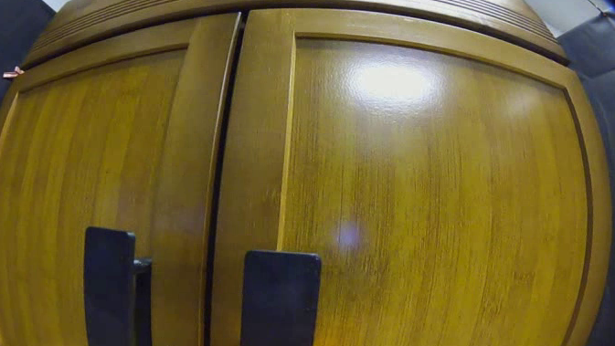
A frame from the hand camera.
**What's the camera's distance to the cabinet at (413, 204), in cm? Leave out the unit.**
13.7

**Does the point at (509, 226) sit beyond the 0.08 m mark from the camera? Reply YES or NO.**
YES

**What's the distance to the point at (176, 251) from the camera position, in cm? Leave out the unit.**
13.6

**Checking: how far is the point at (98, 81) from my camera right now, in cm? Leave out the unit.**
17.1

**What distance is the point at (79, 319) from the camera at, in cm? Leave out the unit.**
12.5

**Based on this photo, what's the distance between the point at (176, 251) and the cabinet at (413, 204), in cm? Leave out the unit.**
12.4

